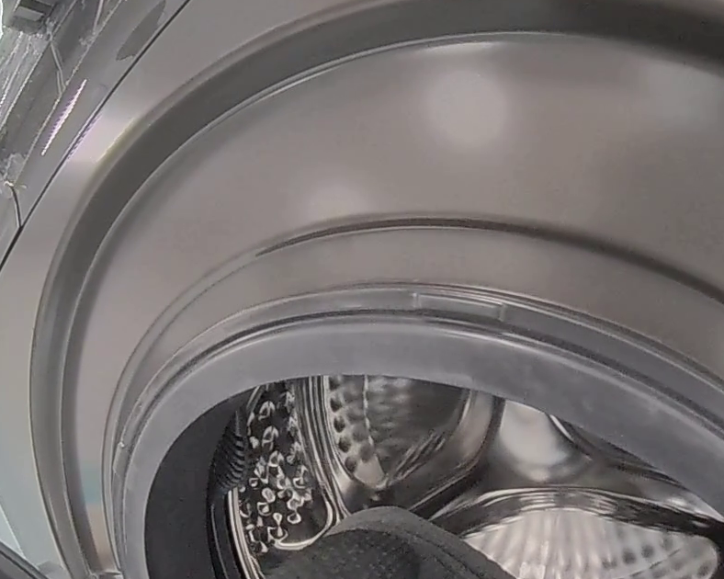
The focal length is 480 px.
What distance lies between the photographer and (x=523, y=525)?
0.404m

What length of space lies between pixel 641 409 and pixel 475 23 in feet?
0.295

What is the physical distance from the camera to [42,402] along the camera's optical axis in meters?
0.219

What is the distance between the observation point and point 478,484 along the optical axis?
0.415m

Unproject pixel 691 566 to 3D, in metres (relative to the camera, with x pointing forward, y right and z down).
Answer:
(0.327, 0.295, 0.242)

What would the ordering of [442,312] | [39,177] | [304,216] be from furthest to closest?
[39,177]
[304,216]
[442,312]

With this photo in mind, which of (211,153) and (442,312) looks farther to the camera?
(211,153)

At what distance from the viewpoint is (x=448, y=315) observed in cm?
10.8

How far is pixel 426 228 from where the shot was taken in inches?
4.51

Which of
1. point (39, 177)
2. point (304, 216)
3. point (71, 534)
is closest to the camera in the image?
point (304, 216)

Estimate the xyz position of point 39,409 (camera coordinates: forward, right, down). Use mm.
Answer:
(222, -174, 61)

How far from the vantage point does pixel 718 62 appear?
0.245 feet

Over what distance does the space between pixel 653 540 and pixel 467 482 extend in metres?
0.181

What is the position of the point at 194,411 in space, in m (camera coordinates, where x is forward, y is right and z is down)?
(0.156, -0.058, 0.041)

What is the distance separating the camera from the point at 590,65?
88mm

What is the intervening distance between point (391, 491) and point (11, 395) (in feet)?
1.200

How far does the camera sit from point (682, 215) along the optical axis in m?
0.085

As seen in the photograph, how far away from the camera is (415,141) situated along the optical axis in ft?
0.366

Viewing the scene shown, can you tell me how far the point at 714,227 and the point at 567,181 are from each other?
3.2 cm

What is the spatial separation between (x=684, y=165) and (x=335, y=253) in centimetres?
8.6

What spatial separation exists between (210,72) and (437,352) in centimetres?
10.0

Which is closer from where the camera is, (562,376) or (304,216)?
(562,376)

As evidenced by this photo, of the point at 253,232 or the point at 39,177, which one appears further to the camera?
the point at 39,177
